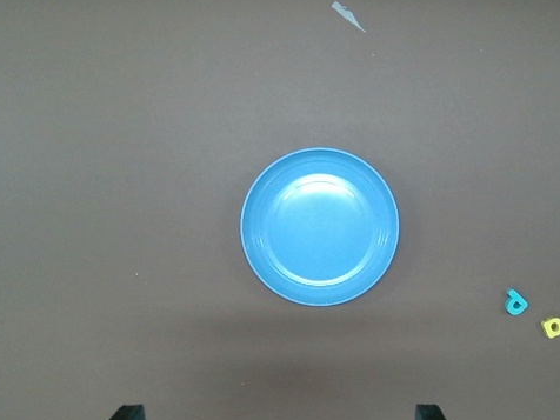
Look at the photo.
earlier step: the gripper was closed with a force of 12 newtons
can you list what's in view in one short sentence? there's a blue plate, a blue letter, a yellow piece at the right edge and a pale scrap near the top, all on a grey-brown surface.
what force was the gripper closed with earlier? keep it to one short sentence the gripper was closed with a force of 12 newtons.
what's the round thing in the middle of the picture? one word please plate
Looking at this photo, what's the depth of the blue plate at x=319, y=227 (centimetres)? about 58.2 cm
In this picture, how far from the camera is the spot at pixel x=228, y=208 (centimetres)? about 59.9 cm
Tell me the distance from the camera to the spot at pixel x=14, y=286. Give it in centimetres. about 62.3 cm
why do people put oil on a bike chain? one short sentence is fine oil cuts down friction and helps keep the chain from rusting.
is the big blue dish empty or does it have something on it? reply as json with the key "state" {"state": "empty"}
Camera distance of the spot at pixel x=162, y=326 (centimetres)? about 60.6 cm
